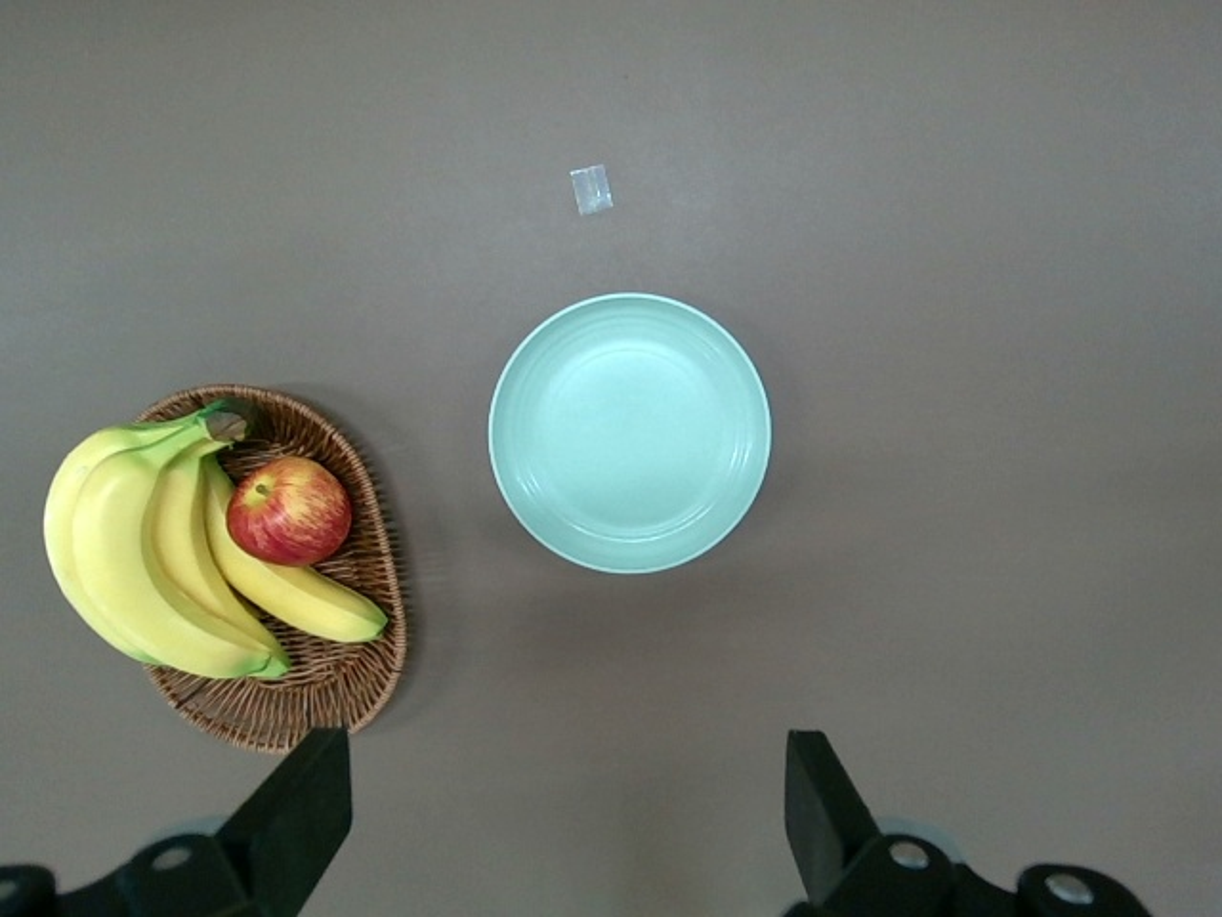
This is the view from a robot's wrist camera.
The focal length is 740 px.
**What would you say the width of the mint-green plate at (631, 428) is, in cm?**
19.6 cm

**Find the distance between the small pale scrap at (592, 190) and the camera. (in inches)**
20.0 in

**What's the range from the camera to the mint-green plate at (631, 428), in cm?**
53.4 cm

